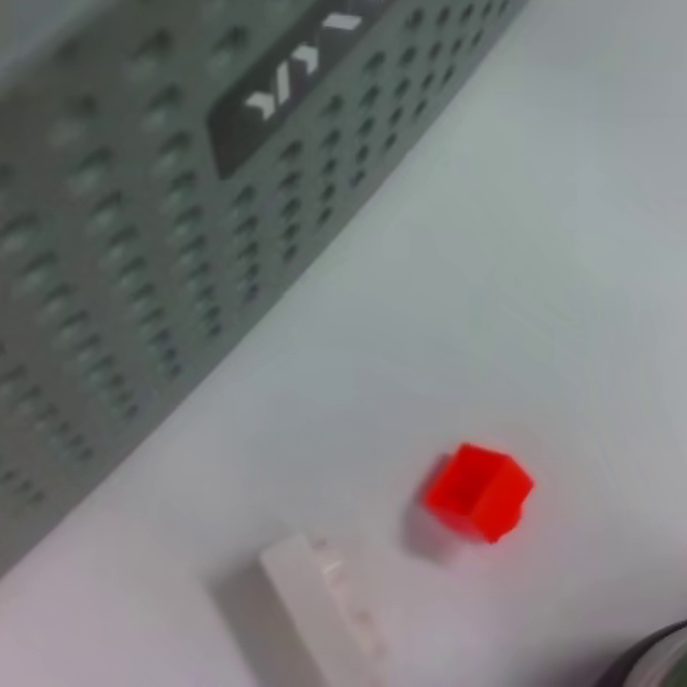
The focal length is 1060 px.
The red block @ (x=479, y=493) — how wide is it in reality? Answer: Around 1.8 cm, I'd say.
